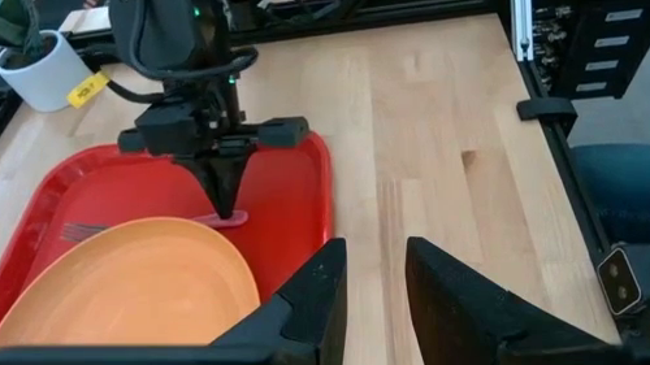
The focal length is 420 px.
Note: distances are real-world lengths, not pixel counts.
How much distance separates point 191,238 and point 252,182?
98mm

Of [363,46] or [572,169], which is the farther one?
[363,46]

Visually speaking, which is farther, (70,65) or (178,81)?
(70,65)

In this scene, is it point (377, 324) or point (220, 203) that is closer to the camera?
point (377, 324)

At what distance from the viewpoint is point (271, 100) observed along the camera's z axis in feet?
1.835

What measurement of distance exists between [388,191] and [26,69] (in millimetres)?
509

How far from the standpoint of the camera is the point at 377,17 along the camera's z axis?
0.603 metres

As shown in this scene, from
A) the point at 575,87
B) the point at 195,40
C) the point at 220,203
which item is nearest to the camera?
the point at 195,40

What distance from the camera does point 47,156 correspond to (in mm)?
571

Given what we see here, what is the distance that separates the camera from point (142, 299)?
1.348ft

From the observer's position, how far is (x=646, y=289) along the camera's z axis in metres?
0.290

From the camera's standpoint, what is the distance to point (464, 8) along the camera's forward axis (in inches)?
23.08

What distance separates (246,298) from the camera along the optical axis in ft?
1.212

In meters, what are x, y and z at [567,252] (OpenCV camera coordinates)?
(0.217, 0.063, 0.368)

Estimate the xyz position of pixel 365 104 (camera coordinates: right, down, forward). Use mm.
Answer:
(51, -96, 523)

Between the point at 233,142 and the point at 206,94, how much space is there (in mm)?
49

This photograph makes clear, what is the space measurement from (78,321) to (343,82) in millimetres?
401

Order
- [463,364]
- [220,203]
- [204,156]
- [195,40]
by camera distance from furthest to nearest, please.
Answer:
1. [220,203]
2. [204,156]
3. [195,40]
4. [463,364]

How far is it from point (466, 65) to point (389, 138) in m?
0.153

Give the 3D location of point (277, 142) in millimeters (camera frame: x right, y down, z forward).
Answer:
(-41, -35, 370)

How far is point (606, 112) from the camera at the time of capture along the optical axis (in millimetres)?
1405

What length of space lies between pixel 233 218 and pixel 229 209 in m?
0.024

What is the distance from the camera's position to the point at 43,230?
49.0cm
